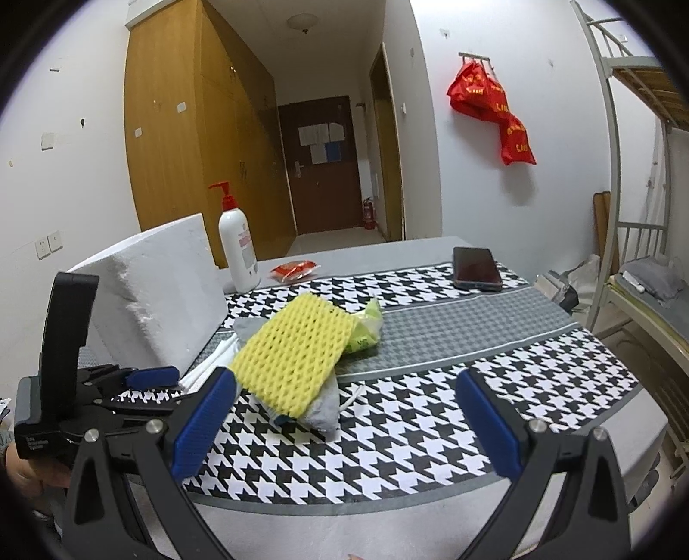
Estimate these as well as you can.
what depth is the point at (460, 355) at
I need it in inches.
around 10 in
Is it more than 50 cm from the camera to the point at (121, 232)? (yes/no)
yes
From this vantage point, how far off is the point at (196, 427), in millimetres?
around 71 mm
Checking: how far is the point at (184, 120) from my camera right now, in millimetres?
around 1064 mm
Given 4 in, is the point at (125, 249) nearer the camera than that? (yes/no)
no
